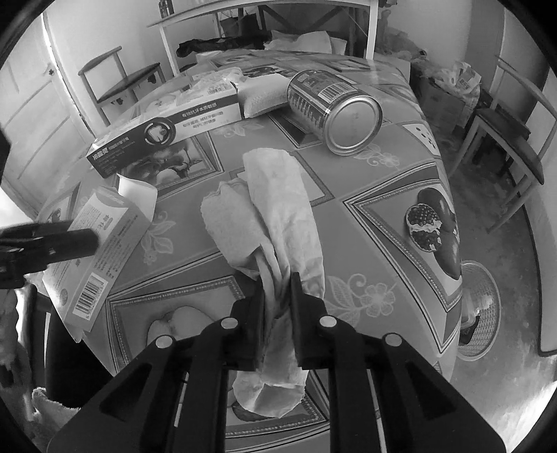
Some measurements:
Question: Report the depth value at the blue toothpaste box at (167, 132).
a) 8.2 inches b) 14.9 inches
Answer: a

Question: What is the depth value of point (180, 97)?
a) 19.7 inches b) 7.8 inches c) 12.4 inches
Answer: b

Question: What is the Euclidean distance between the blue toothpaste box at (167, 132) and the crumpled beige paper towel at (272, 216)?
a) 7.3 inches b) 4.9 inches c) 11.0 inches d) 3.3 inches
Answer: a

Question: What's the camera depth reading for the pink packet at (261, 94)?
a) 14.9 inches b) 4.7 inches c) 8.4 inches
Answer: c

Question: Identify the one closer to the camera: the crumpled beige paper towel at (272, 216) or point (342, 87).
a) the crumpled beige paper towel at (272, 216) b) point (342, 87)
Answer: a

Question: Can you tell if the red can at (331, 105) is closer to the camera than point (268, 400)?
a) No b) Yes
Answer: a

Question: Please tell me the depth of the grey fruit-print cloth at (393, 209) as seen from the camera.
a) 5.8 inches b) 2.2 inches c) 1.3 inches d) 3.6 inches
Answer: a

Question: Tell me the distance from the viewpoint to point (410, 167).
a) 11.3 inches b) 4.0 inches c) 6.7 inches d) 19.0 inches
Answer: c

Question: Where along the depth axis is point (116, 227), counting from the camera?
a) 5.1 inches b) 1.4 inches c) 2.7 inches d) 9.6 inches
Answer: a

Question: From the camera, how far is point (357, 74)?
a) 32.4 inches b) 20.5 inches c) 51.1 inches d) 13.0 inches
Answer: d

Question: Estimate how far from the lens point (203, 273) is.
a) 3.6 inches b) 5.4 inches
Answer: b

